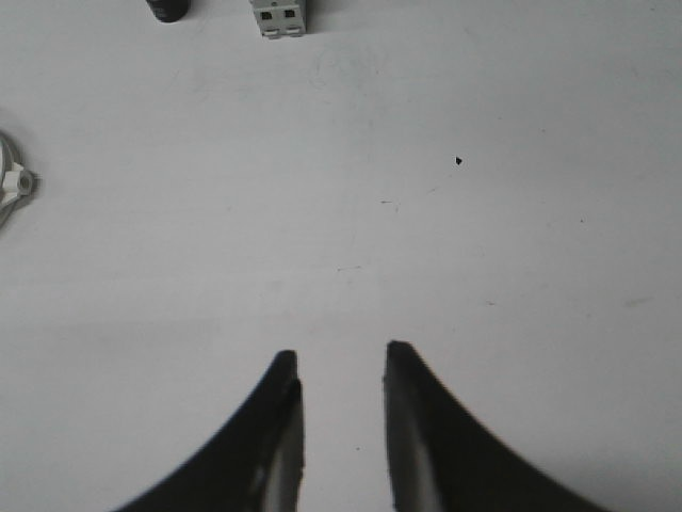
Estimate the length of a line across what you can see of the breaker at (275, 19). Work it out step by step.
True size: about 3.7 cm
Endpoints: (256, 19), (305, 19)
Size in the image = 305 - 256 = 49 px
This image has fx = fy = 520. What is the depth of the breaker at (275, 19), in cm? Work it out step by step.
Distance = focal length * true size / size in the image = 520 * 3.7 / 49 = 39.3 cm
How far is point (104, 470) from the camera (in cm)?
30.8
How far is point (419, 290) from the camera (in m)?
0.327
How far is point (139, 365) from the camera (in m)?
0.329
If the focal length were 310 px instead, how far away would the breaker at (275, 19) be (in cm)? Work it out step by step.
Distance = focal length * true size / size in the image = 310 * 3.7 / 49 = 23.4 cm
